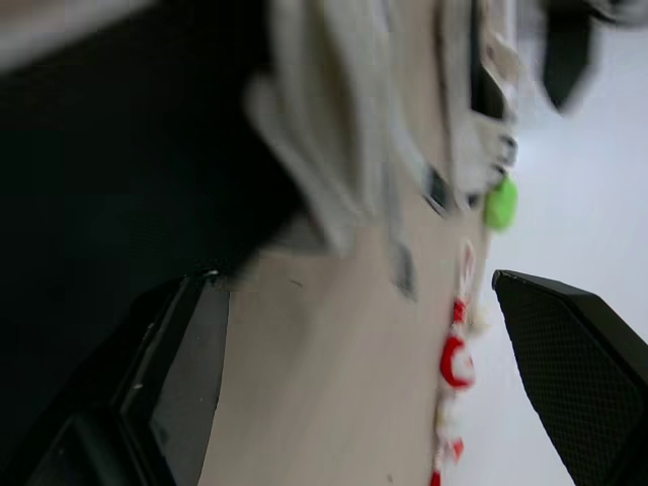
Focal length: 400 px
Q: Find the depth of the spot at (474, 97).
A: Looks like 381 millimetres.
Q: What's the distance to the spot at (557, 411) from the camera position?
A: About 75 millimetres.
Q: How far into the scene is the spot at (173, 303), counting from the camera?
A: 71 millimetres, roughly.
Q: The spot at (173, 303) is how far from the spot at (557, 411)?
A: Straight line: 75 millimetres.
